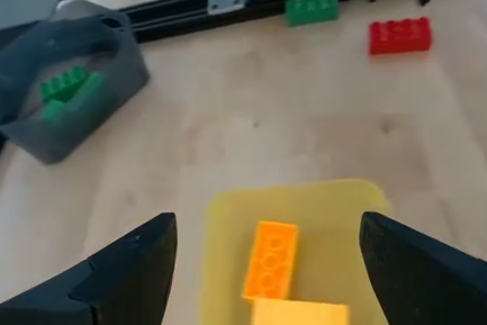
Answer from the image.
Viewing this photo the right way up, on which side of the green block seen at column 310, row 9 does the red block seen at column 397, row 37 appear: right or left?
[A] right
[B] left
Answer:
A
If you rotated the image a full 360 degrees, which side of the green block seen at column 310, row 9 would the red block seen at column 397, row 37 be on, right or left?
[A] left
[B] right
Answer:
B
